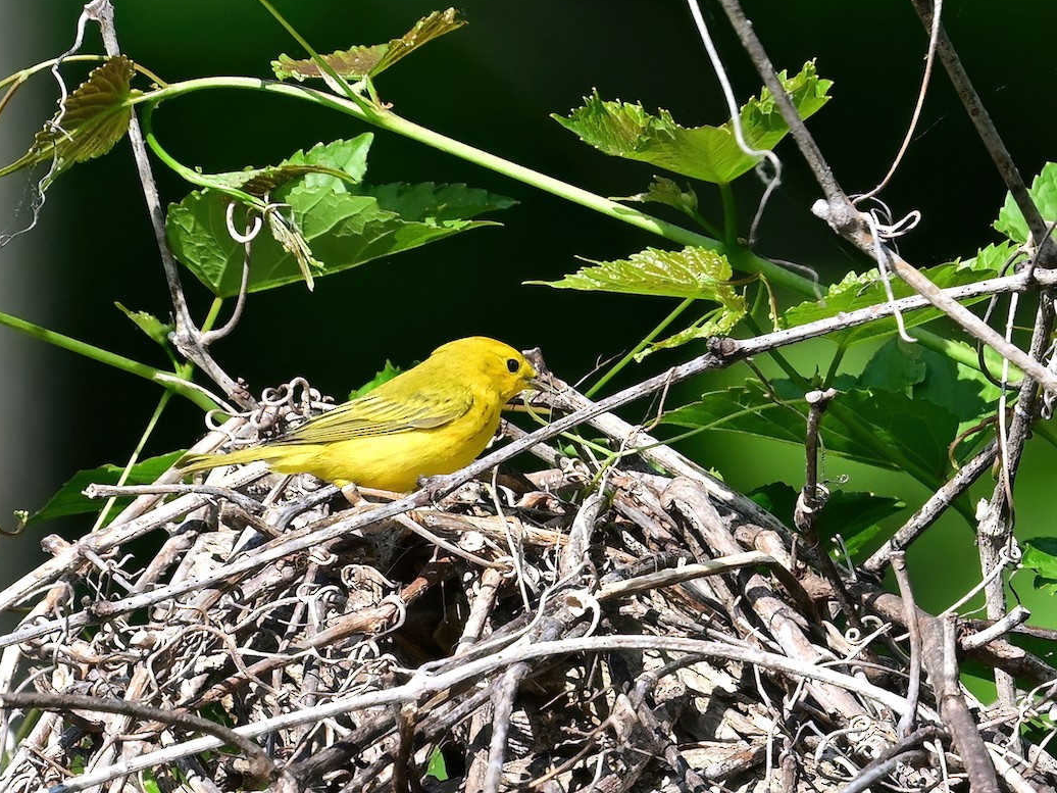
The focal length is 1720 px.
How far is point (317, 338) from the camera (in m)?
0.73
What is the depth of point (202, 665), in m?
0.46
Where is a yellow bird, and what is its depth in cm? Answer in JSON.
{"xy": [400, 423], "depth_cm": 60.8}
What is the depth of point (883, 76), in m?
0.70
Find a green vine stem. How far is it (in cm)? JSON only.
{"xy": [54, 337], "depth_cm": 53.6}
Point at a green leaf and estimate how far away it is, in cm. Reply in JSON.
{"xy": [322, 221], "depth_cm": 54.7}
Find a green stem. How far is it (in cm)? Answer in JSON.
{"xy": [505, 168], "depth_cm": 50.8}
